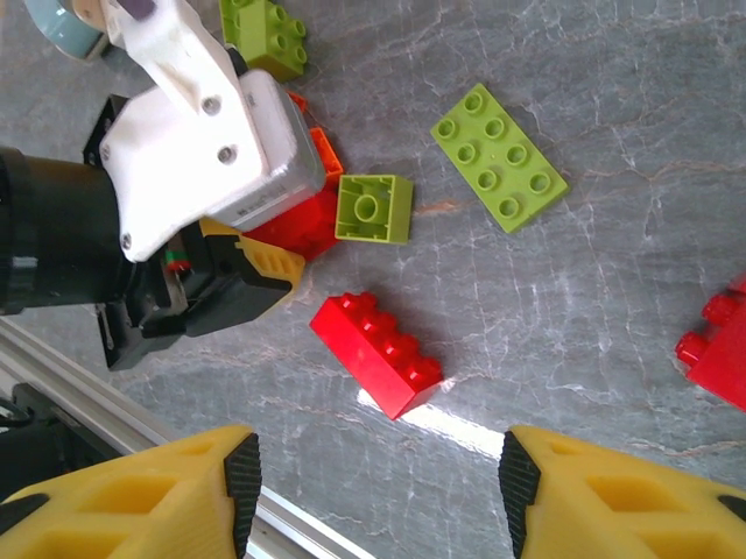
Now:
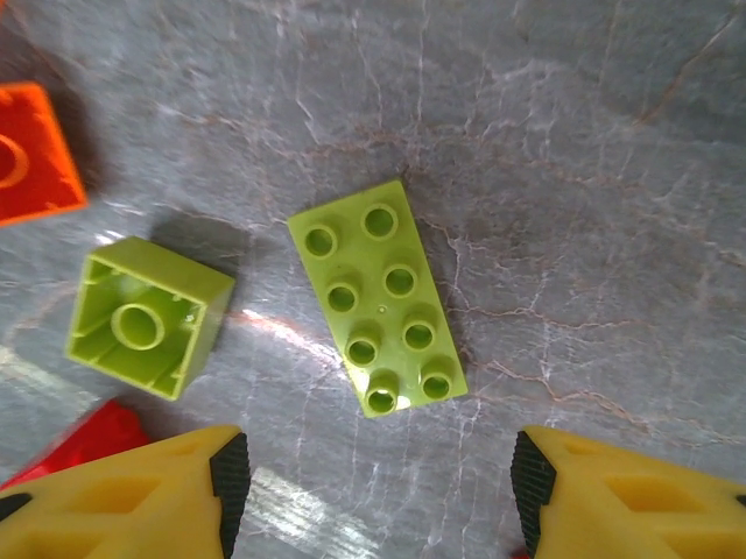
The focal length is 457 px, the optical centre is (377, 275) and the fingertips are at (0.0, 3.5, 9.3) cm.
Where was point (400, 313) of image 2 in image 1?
[501, 149]
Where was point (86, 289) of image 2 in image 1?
[342, 195]
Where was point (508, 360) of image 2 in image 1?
[597, 164]
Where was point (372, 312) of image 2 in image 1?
[487, 159]
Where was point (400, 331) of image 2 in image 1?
[506, 162]
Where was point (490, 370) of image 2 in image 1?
[588, 178]
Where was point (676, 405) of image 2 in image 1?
out of view
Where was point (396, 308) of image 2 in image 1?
[498, 145]
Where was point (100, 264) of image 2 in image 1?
[347, 179]
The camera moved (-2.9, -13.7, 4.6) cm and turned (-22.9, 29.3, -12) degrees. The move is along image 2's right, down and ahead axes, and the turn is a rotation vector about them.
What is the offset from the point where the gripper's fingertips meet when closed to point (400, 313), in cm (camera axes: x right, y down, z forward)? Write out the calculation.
Same point in image 1: (501, 149)
Lens distortion: small
Corrected for the turn = (501, 149) rotated by (22.9, -29.3, 12) degrees = (312, -72)
Parallax in y = -72 - 313 = -385 px
Pixels from centre = -72 - 275 = -347 px
Depth = (focal length * move down - pixels from centre * move ahead) / parallax = (457 * (-13.7) - (-347) * 4.6) / (-385) = (-6260.9 - (-1596.2)) / (-385) = -4664.7 / (-385) = 12.1 cm
Right of the camera = (x - centre x) * depth / focal length = (400 - 377) * 12.1 / 457 = 0.6 cm
Down from the camera = (y - centre y) * depth / focal length = (313 - 275) * 12.1 / 457 = 1.0 cm
Offset = (right, down, depth) - fingertips = (0.6, 1.0, 12.1) - (0.0, 3.5, 9.3) = (0.6, -2.5, 2.8) cm
Between the fingers? no
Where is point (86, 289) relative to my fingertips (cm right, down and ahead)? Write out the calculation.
Same point in image 1: (342, 195)
Lens distortion: small
Corrected for the turn = (342, 195) rotated by (22.9, -29.3, 12) degrees = (86, -106)
Parallax in y = -106 - 289 = -395 px
Pixels from centre = -106 - 275 = -381 px
Depth = (focal length * move down - pixels from centre * move ahead) / parallax = (457 * (-13.7) - (-381) * 4.6) / (-395) = (-6260.9 - (-1752.6)) / (-395) = -4508.3 / (-395) = 11.4 cm
Right of the camera = (x - centre x) * depth / focal length = (86 - 377) * 11.4 / 457 = -7.3 cm
Down from the camera = (y - centre y) * depth / focal length = (289 - 275) * 11.4 / 457 = 0.3 cm
Offset = (right, down, depth) - fingertips = (-7.3, 0.3, 11.4) - (0.0, 3.5, 9.3) = (-7.3, -3.2, 2.1) cm
Between the fingers? no
